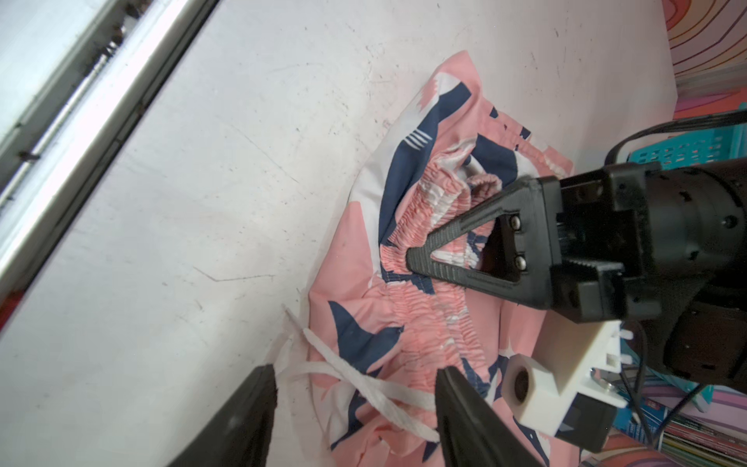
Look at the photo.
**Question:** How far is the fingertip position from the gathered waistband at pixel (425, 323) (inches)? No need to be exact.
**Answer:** 3 inches

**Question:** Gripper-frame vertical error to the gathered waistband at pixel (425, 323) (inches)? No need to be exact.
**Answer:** 1 inch down

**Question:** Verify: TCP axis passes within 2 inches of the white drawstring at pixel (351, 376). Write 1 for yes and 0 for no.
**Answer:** 1

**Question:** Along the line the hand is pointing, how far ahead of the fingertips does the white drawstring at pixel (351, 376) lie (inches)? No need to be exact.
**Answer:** 1 inch

